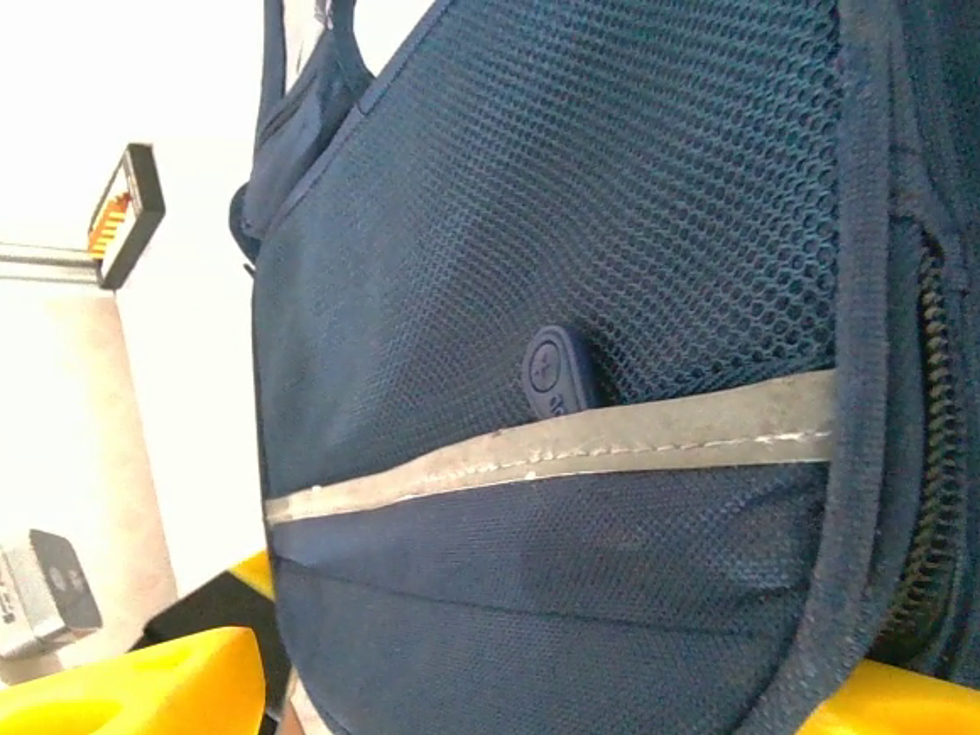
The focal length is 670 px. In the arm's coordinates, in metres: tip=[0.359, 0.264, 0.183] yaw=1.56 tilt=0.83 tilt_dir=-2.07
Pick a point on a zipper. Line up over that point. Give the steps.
Zipper: pixel (921, 620)
Where the gripper would land: (548, 645)
Offset right in the image ≈ 0.046 m
Offset up in the image ≈ 0.012 m
Image right, in the arm's axes = (cos(yaw), sin(yaw)) = (cos(1.56), sin(1.56)) = (0.011, 1.000)
Image up, in the arm's axes = (-sin(yaw), cos(yaw)) = (-1.000, 0.011)
Move = offset right · image right + offset up · image up = 0.046 · (0.011, 1.000) + 0.012 · (-1.000, 0.011) = (-0.011, 0.046) m
New position = tip + move = (0.359, 0.264) + (-0.011, 0.046) = (0.348, 0.310) m
Distance to move = √((-0.011)² + 0.046²) = 0.047 m
Lined up before the move (within 0.02 m)? 0.047 ≥ 0.02, so no
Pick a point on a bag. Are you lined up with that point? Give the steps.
Bag: pixel (647, 291)
Where the gripper would land: (548, 645)
Offset right in the image ≈ 0.011 m
Offset up in the image ≈ 0.053 m
Image right, in the arm's axes = (cos(yaw), sin(yaw)) = (cos(1.56), sin(1.56)) = (0.011, 1.000)
Image up, in the arm's axes = (-sin(yaw), cos(yaw)) = (-1.000, 0.011)
Move = offset right · image right + offset up · image up = 0.011 · (0.011, 1.000) + 0.053 · (-1.000, 0.011) = (-0.053, 0.012) m
New position = tip + move = (0.359, 0.264) + (-0.053, 0.012) = (0.306, 0.276) m
Distance to move = √((-0.053)² + 0.012²) = 0.054 m
Lined up (within 0.02 m)? 0.054 ≥ 0.02, so no
